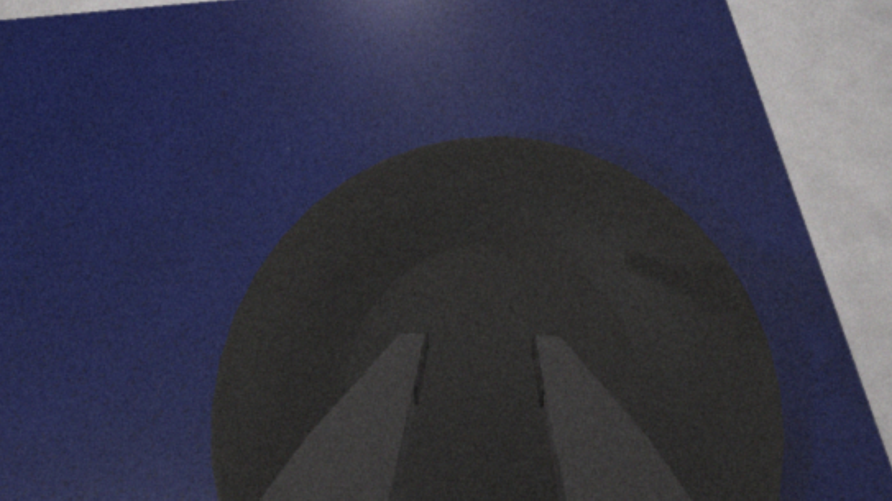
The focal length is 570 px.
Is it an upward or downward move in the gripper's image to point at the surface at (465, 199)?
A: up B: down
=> A
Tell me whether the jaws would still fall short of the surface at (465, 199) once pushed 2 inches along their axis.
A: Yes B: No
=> A
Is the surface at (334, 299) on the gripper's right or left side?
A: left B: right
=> A
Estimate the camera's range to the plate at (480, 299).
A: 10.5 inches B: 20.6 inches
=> A
